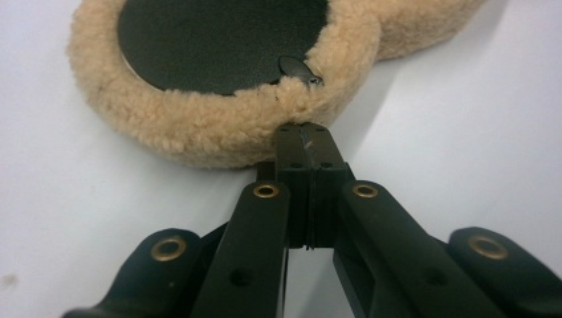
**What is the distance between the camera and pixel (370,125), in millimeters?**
124 mm

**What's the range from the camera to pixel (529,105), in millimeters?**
125 mm

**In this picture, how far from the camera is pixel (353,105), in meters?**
0.129 m

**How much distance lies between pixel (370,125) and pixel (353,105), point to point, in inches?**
0.5 in

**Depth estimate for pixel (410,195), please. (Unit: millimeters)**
111 mm

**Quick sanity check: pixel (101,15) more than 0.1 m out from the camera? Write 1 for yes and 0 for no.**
1

